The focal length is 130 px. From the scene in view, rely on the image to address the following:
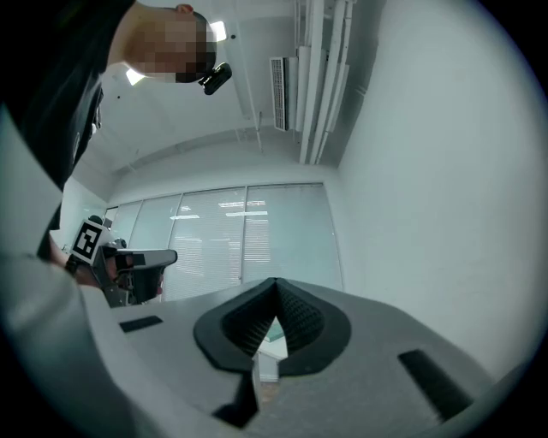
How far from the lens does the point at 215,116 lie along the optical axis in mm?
1714

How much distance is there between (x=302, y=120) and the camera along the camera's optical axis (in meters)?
1.353

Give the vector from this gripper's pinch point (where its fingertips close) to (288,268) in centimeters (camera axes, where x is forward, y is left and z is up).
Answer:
(121.8, -14.7, -49.5)

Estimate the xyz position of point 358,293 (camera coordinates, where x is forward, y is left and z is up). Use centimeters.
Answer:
(113.0, -89.7, -82.9)

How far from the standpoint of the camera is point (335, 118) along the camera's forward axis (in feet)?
4.175

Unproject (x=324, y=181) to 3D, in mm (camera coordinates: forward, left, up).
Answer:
(1760, -706, 510)

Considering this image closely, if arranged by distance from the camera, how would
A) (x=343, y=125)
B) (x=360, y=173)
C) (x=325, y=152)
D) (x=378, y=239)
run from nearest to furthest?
(x=378, y=239)
(x=360, y=173)
(x=343, y=125)
(x=325, y=152)

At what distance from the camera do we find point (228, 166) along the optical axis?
6.652ft

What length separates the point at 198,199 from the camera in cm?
179.7

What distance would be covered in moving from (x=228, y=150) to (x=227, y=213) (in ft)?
4.451

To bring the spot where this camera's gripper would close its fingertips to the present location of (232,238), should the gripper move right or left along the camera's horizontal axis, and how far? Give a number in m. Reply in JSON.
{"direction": "left", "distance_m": 0.507}

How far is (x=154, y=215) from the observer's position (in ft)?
5.734

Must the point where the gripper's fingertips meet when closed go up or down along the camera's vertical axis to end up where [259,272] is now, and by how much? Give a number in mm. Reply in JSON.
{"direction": "down", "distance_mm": 544}

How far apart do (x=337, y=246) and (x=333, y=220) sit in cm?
32.9

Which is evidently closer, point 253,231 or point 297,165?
point 253,231

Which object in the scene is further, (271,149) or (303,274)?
(271,149)

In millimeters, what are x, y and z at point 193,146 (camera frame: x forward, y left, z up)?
(2385, 1800, 1566)

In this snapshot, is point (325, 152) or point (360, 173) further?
point (325, 152)

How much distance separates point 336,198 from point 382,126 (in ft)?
3.307

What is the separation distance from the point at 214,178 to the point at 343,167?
6.474ft

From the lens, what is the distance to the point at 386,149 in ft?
2.653

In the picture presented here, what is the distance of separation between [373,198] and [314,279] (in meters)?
1.016

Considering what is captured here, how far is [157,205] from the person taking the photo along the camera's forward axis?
72.07 inches

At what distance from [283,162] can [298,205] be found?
2.617 ft

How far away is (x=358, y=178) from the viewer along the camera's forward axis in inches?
51.40

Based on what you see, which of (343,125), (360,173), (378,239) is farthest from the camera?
(343,125)

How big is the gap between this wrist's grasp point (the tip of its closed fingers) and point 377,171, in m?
1.374
